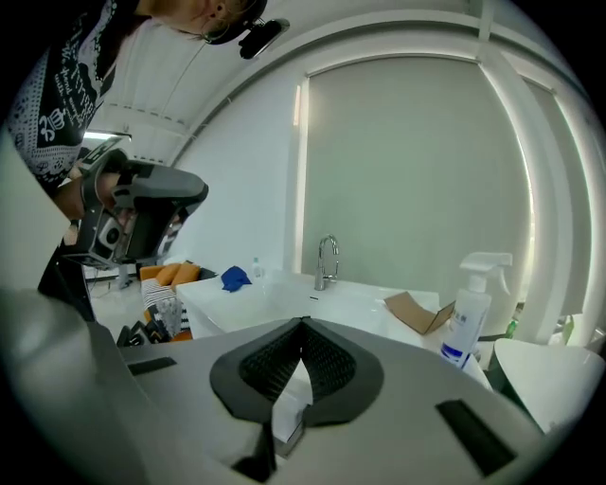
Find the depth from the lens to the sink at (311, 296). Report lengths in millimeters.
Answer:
614 millimetres from the camera.
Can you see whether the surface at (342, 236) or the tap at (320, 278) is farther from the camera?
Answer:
The surface at (342, 236) is the farther one.
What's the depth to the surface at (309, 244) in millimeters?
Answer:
Somewhere near 915 millimetres.
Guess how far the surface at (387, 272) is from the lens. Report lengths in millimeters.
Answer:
Maybe 689 millimetres.
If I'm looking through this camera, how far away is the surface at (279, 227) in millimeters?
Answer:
The depth is 818 millimetres.
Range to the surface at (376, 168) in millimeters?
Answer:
Depth: 679 millimetres.
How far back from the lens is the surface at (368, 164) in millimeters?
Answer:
That's 698 millimetres.
